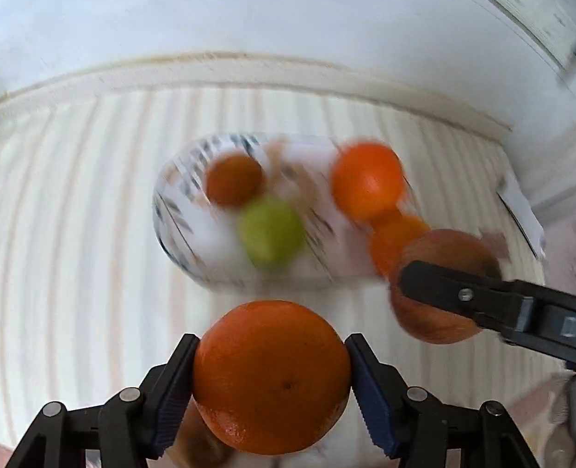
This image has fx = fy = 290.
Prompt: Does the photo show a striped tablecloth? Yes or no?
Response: Yes

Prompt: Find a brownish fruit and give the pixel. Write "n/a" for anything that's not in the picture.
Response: (233,179)

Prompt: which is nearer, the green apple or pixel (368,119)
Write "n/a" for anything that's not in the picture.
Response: The green apple

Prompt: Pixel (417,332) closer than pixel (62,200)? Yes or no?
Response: Yes

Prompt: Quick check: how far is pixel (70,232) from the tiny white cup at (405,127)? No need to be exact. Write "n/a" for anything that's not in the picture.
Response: n/a

